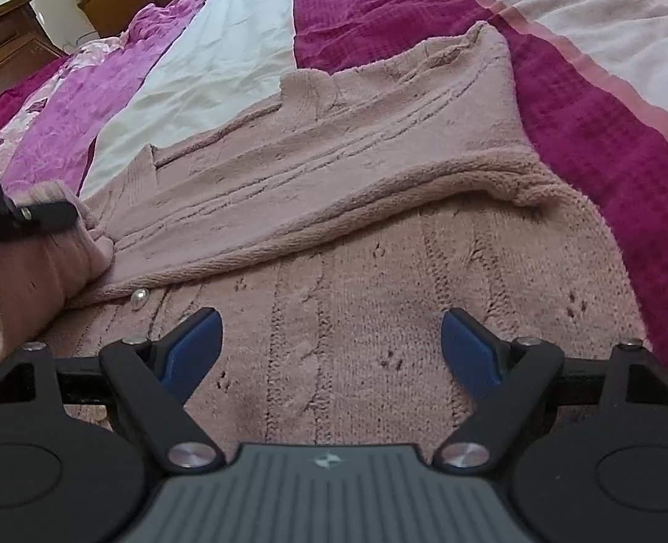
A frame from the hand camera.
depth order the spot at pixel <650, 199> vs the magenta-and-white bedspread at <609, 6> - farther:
The magenta-and-white bedspread at <609, 6>.
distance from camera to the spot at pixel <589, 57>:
21.7 cm.
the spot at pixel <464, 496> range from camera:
5.2 cm.
